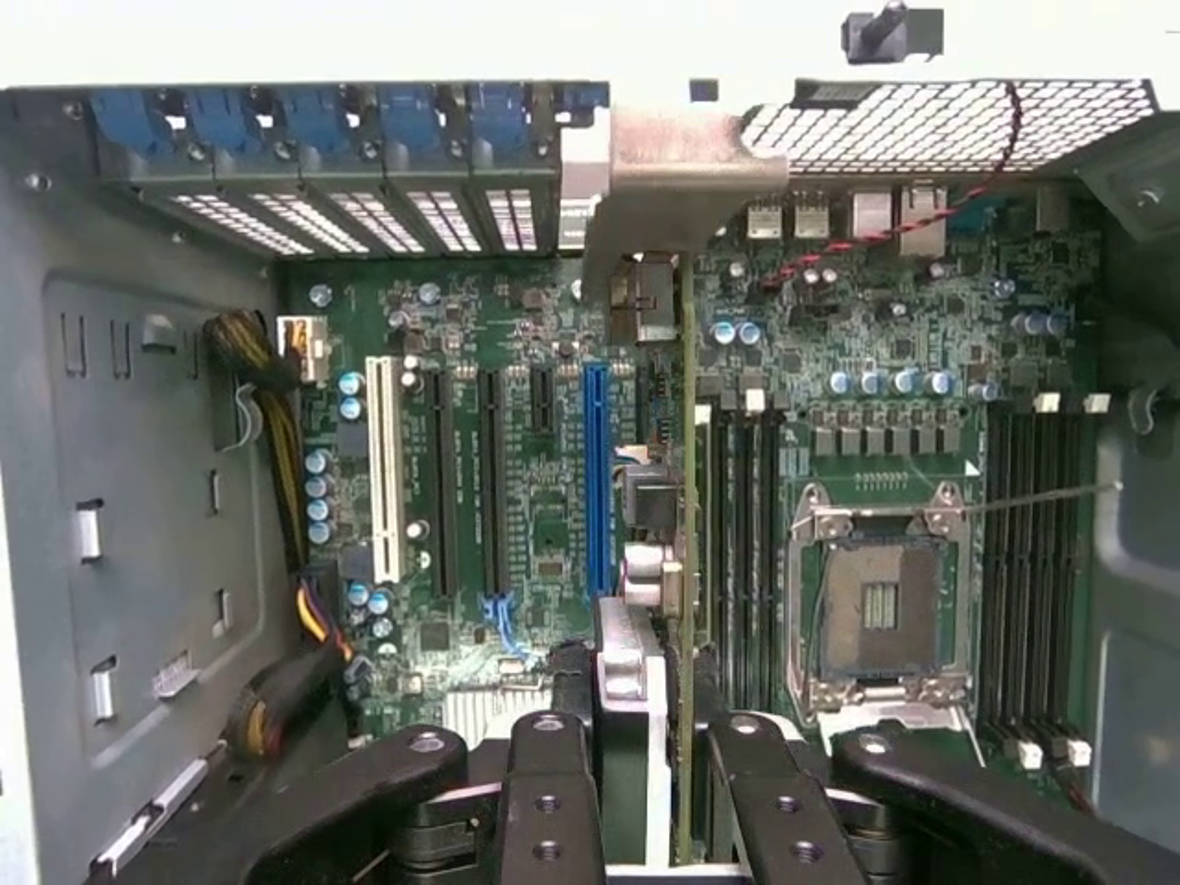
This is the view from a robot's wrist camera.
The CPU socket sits 29.8 cm from the camera.
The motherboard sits 29.0 cm from the camera.
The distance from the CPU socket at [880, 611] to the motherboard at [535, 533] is 14.6 cm.
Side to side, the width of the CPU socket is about 7.6 cm.
